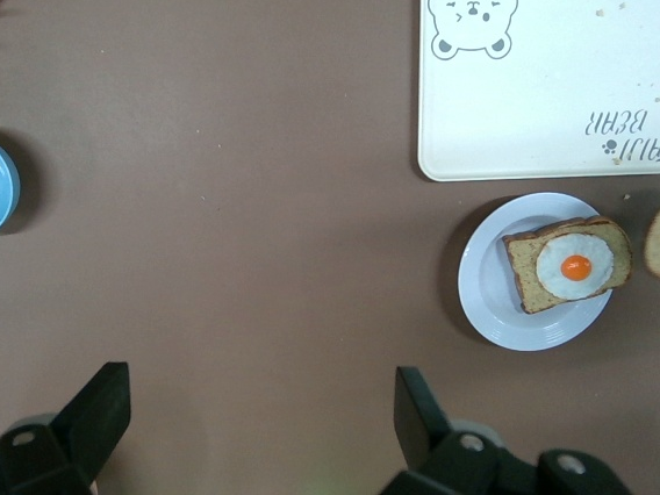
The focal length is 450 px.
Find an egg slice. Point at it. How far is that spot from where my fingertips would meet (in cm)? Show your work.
Where the fingertips would meet: at (263, 391), depth ≈ 16.4 cm
Egg slice: at (569, 266), depth ≈ 57.4 cm
Forward = object depth - fingertip depth = 57.4 - 16.4 = 41.0 cm
Right of the fingertips ≈ 36.7 cm
Down from the fingertips ≈ -0.4 cm
Distance = √(forward² + right² + down²) = √(41.0² + 36.7² + (-0.4)²) = 55.0 cm
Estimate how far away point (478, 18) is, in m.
0.565
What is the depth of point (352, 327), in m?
0.631
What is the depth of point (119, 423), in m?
0.145
